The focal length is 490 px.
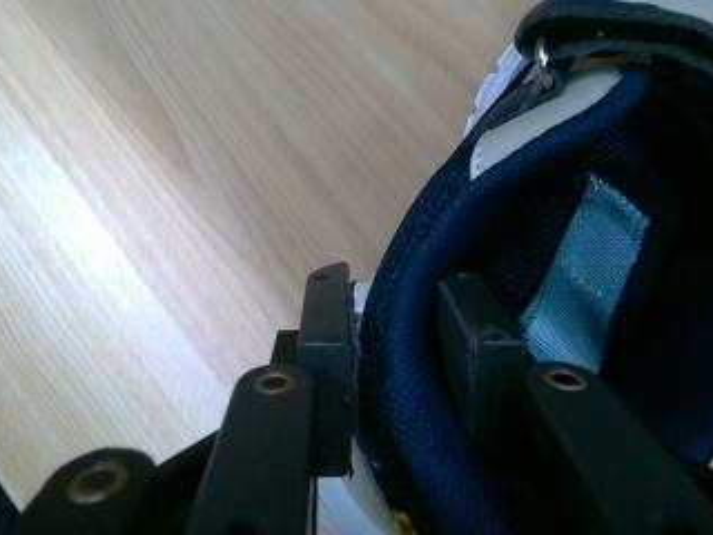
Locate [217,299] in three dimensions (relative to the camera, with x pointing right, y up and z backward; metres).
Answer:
(-0.052, -0.012, -0.181)

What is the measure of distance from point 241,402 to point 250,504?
1.8cm

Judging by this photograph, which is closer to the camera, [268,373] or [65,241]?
[268,373]

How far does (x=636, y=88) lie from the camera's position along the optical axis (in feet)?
0.288

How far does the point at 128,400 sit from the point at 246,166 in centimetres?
9.8

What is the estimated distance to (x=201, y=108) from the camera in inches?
7.55

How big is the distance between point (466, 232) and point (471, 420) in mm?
34

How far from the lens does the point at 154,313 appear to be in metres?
0.180

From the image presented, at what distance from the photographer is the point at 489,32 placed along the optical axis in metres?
0.199

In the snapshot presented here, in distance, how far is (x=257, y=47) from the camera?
196 millimetres

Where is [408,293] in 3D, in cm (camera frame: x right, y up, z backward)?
(0.9, -0.5, -8.8)

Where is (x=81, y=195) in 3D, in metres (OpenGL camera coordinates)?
(-0.107, 0.028, -0.186)

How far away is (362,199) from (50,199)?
0.121 m

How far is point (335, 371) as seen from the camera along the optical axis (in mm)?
78

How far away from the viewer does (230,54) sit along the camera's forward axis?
195mm

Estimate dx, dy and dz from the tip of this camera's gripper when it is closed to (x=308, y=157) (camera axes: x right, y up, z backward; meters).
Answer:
(-0.026, 0.050, -0.077)

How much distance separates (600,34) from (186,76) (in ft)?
0.519

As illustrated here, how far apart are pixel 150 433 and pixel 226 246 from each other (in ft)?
0.241

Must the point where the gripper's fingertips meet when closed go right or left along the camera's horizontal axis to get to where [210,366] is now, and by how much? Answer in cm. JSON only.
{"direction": "left", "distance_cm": 6.1}

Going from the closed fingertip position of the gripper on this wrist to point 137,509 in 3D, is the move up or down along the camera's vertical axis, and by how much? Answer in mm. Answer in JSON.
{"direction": "down", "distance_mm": 20}

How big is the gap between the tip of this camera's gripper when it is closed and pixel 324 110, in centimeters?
10.8

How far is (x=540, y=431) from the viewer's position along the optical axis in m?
0.062

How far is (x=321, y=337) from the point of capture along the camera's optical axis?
7.9 cm

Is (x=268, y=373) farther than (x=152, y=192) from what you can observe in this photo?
No

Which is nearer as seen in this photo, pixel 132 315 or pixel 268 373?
pixel 268 373
